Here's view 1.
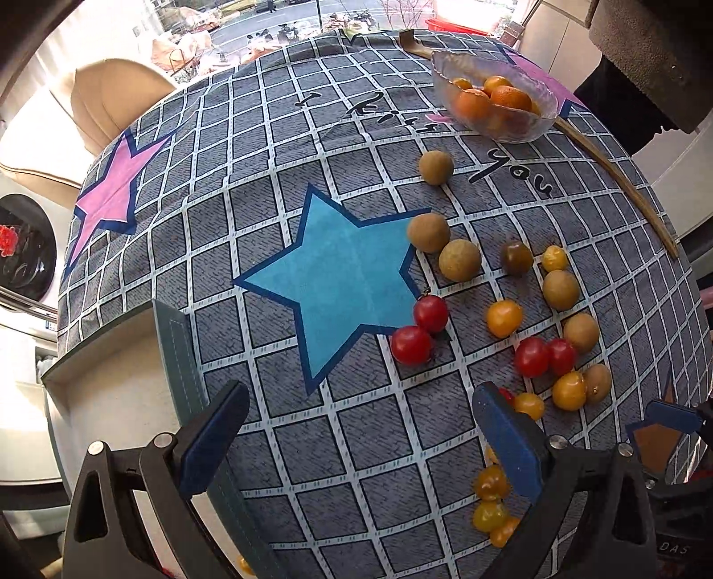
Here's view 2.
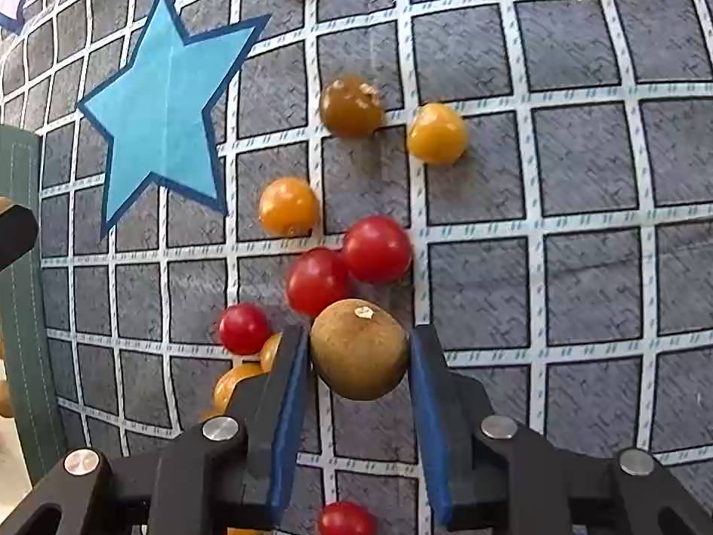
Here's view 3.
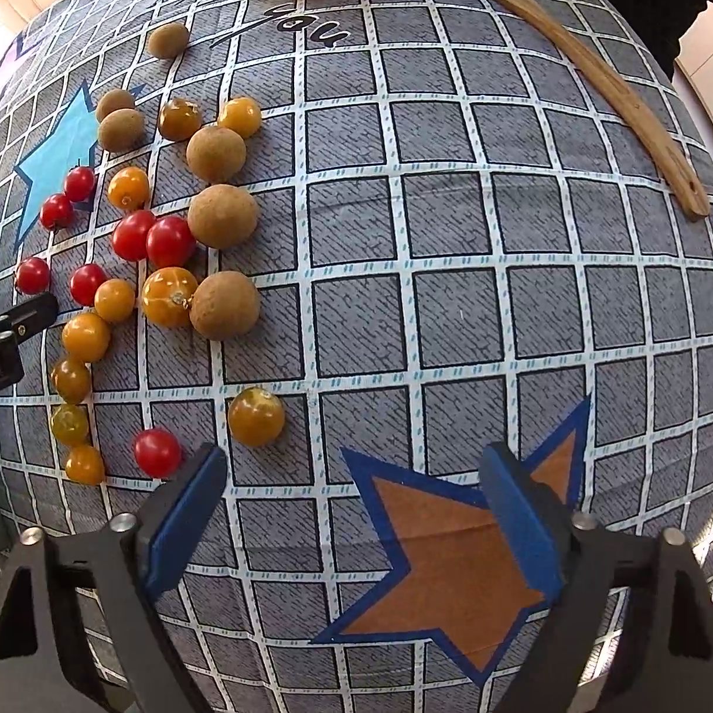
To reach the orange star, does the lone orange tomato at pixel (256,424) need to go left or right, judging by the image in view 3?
Right.

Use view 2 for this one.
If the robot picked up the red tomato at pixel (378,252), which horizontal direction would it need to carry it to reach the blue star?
Left.

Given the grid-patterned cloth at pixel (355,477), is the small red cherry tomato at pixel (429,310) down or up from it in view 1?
Up.

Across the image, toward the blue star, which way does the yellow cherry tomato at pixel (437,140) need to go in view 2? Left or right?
Left.

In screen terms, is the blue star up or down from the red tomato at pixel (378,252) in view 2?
Up.

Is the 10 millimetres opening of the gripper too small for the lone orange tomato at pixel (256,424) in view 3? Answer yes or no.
Yes.

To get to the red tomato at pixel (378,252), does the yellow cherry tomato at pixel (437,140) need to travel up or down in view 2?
Down.

